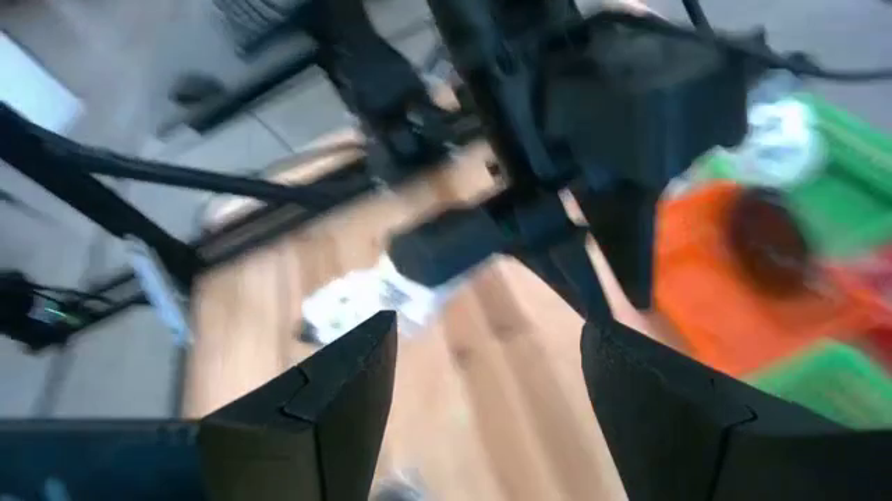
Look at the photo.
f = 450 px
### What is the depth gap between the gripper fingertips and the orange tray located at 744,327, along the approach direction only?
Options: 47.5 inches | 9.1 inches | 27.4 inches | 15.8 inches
9.1 inches

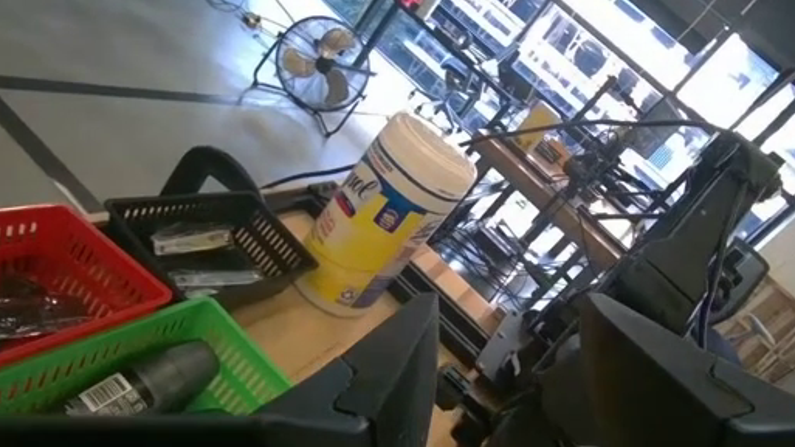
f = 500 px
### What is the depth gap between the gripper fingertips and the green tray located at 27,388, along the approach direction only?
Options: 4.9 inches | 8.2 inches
4.9 inches

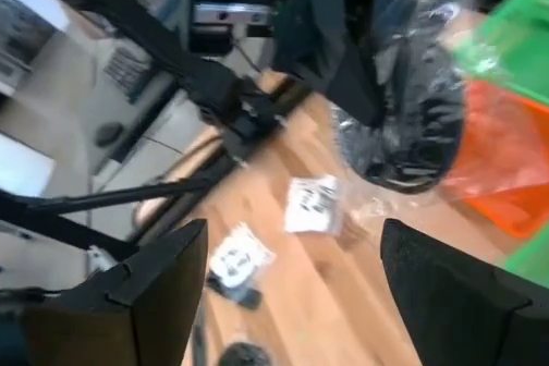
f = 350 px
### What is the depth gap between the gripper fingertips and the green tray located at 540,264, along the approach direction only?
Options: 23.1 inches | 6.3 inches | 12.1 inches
6.3 inches

